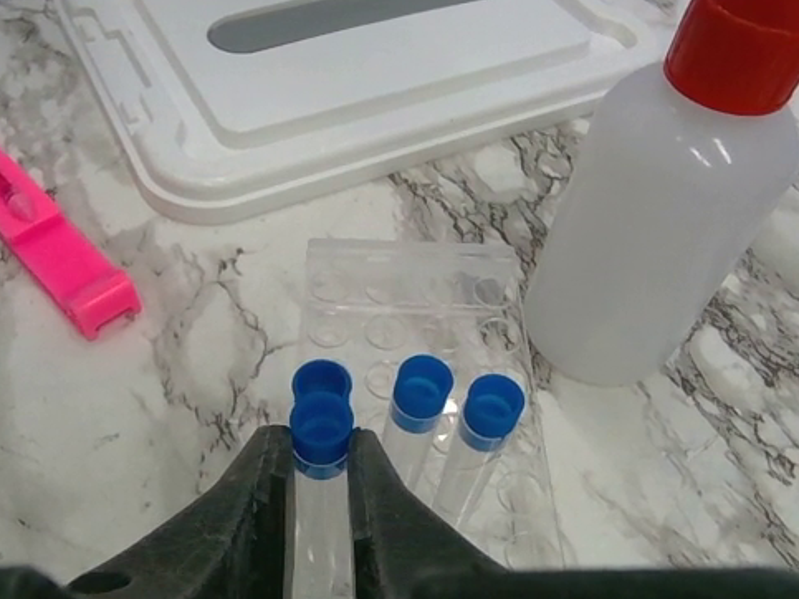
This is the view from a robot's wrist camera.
Input: If we keep only the pixel columns to the right of the white lid's center, is the bottle located at (685, 167)'s center kept?
Output: Yes
Input: If the white lid were put where the bottle located at (685, 167) is and the bottle located at (685, 167) where the white lid is, would the bottle located at (685, 167) be moving away from the camera?
Output: Yes
Input: From the camera's view, which way should the white lid not be slid if it is meant to get closer to the bottle located at (685, 167) sideways: left or right?
Output: Left
